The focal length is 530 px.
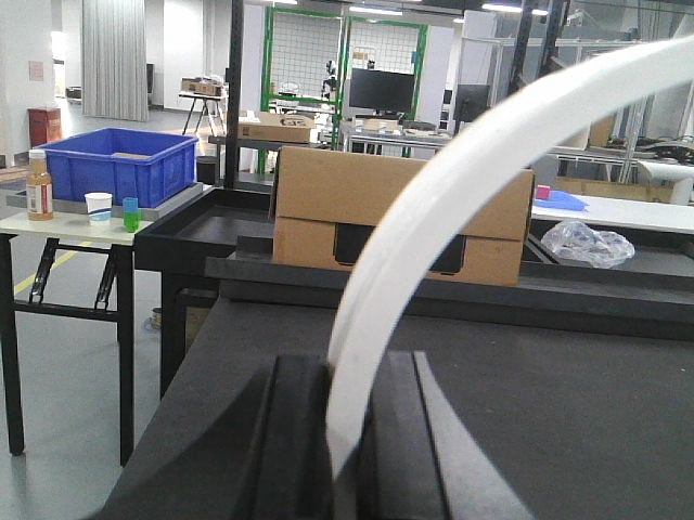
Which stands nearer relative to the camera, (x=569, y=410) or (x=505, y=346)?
(x=569, y=410)

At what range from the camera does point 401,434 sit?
3.18 inches

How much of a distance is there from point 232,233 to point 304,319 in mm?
702

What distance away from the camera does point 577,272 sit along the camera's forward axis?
1.221 meters

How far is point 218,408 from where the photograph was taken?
2.234ft

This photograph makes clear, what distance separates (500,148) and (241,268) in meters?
0.901

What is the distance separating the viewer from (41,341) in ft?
6.744

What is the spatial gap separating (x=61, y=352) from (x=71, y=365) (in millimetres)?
108

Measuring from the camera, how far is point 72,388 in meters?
1.795

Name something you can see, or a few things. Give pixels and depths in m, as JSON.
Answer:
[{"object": "bottle", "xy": [40, 187], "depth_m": 1.387}, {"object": "blue bin", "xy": [114, 161], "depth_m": 1.460}, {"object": "cardboard box", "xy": [347, 189], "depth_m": 0.955}, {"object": "PVC pipe", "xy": [434, 206], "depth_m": 0.082}]

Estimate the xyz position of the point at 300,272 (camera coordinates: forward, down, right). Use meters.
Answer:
(0.960, 0.066, -0.060)

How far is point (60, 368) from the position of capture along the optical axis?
1.895 meters

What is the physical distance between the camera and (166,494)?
0.222 feet

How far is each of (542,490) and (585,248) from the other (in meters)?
1.258

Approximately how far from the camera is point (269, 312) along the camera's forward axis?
96.1 cm

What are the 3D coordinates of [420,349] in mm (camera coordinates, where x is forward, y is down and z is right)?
(880, 186, 141)

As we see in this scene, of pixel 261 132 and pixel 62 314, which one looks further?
pixel 261 132

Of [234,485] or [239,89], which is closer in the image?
[234,485]
